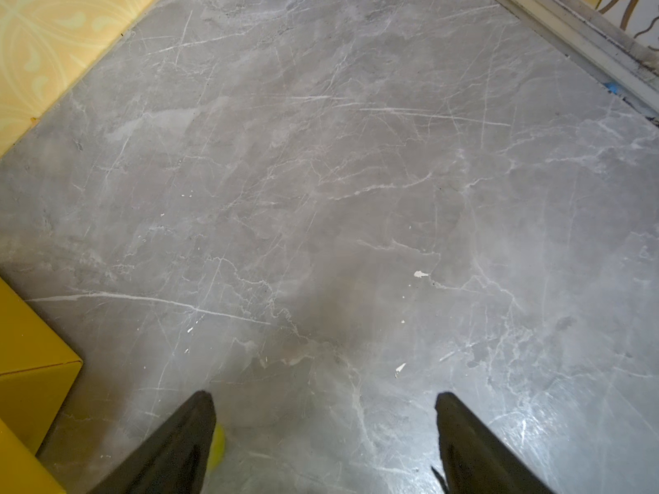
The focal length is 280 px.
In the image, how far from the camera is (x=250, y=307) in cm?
24.3

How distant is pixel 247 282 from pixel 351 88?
0.19 m

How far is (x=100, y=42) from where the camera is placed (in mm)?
350

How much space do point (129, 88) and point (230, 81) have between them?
0.14m

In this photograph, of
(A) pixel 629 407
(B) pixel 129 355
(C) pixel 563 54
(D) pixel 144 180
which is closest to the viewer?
(A) pixel 629 407

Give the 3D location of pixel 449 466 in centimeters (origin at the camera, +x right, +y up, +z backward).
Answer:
(3.7, -6.3, -8.6)

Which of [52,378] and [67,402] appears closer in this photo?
[52,378]

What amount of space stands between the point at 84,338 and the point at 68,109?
26.5 centimetres

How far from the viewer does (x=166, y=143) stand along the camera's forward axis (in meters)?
0.29

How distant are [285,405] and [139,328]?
163mm

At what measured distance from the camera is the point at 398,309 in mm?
218

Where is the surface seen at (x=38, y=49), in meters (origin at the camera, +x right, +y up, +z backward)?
(-0.351, 0.222, -0.323)

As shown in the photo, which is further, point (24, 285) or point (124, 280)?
point (24, 285)

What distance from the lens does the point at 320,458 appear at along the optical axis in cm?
21.2

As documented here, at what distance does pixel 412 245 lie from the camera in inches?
8.81

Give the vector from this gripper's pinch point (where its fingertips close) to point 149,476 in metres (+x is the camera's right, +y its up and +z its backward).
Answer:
(-0.038, 0.003, 0.034)

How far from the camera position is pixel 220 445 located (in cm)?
22.8

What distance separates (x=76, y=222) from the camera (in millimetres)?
302

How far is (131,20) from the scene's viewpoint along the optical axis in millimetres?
350

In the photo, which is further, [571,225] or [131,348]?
[131,348]

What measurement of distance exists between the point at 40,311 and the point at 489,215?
1.496 ft

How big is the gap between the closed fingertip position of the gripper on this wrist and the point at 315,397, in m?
0.14

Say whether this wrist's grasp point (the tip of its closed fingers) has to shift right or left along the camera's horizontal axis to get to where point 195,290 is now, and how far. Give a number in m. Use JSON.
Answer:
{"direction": "left", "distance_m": 0.123}

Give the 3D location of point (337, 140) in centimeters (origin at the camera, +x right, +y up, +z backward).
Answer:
(0.8, 8.9, -25.1)

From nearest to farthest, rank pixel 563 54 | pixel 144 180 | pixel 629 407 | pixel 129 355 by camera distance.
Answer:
pixel 629 407 → pixel 563 54 → pixel 129 355 → pixel 144 180

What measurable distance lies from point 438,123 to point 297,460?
277 mm

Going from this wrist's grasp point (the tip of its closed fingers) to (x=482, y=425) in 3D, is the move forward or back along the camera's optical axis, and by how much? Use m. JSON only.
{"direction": "back", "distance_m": 0.017}
